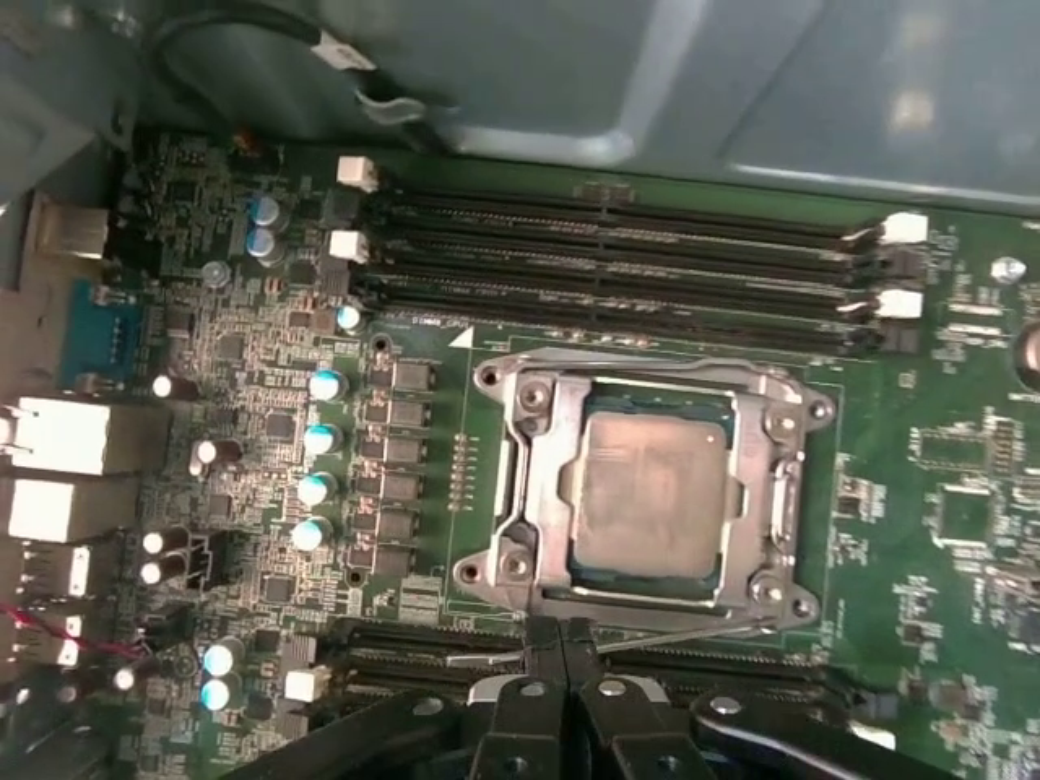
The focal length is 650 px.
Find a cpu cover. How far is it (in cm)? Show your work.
Location: (537, 472)
Edges: (498, 479), (796, 504)
Size in pixels = √((796 − 498)² + (504 − 479)²) = 299 px
True size ≈ 8.2 cm
Distance from the camera = focal length × true size ÷ size in pixels = 650 × 8.2 ÷ 299 = 17.8 cm
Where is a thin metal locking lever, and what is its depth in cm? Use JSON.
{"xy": [657, 639], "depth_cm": 17.9}
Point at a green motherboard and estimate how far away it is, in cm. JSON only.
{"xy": [961, 488], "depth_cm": 18.3}
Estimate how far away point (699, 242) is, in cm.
18.4
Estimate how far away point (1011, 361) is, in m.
0.184
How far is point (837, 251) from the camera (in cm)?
18.2
